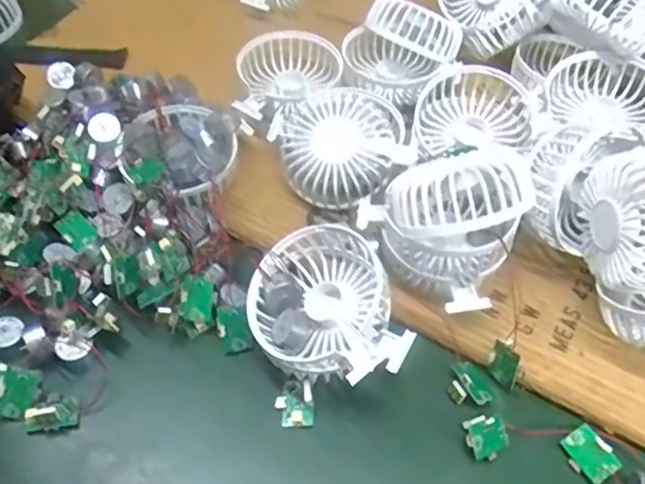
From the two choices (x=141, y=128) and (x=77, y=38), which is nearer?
(x=141, y=128)

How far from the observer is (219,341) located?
0.416 meters

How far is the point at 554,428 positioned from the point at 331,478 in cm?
14.0

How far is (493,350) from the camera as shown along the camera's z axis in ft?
1.309

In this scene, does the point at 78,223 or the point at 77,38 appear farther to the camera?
the point at 77,38

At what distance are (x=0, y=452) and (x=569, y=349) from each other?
14.06 inches

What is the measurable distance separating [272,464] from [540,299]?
211 millimetres

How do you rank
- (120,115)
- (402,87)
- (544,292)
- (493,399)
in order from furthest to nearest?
1. (402,87)
2. (120,115)
3. (544,292)
4. (493,399)

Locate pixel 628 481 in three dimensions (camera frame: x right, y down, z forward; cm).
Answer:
(17.5, 13.7, 36.1)

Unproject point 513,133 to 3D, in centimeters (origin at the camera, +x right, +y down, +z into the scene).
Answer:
(15.0, -8.5, 49.7)

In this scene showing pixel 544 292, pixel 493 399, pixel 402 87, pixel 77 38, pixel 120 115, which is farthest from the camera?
pixel 77 38

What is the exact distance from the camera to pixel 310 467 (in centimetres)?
38.3

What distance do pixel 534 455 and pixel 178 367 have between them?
228mm

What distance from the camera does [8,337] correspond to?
0.406 meters

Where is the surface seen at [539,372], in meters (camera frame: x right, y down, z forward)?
(0.139, 0.083, 0.404)

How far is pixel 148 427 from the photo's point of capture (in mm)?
380

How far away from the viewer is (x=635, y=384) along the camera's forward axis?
15.62 inches

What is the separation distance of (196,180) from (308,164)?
0.082m

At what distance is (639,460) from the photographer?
369 mm

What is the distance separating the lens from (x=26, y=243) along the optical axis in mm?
434

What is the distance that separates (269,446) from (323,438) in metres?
0.034

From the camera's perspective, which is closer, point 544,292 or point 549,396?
point 549,396

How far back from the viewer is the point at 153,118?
0.494 metres
